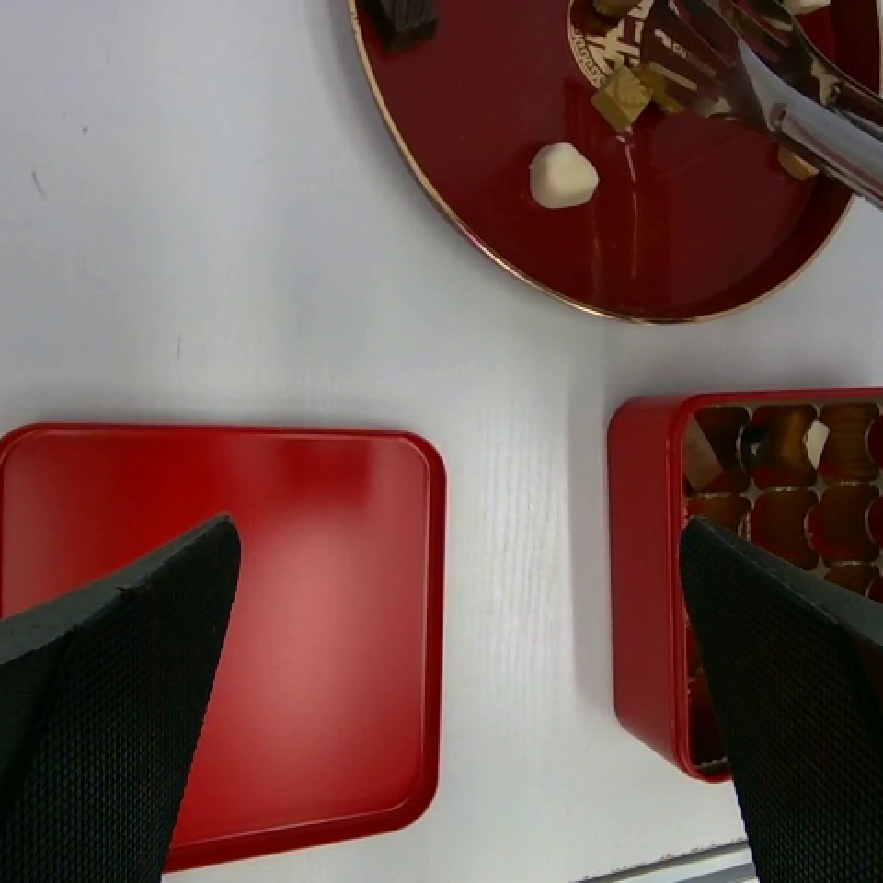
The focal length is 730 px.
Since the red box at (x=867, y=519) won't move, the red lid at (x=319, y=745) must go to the right in the image to meet it.
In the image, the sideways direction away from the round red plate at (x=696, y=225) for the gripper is left.
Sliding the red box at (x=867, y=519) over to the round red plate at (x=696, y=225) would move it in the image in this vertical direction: up.
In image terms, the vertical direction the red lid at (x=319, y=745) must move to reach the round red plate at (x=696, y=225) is up.
